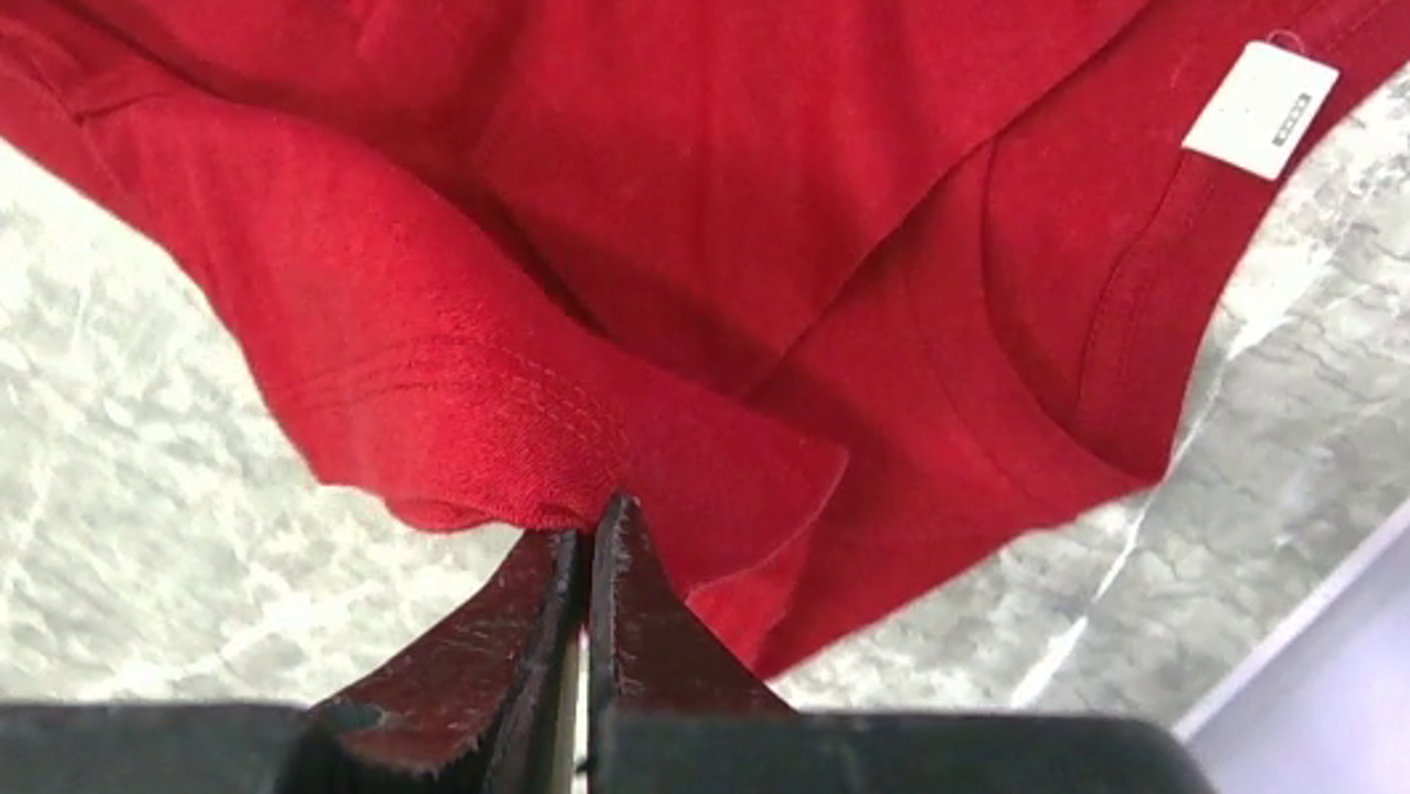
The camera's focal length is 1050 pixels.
Looking at this photo, what's the depth of the fabric near (646, 128)? Measure in centimeters.
Answer:
26.0 cm
How wide should I open the fingers to get around the small white neck label near (1254, 123)? Measure in centimeters.
Answer:
2.0 cm
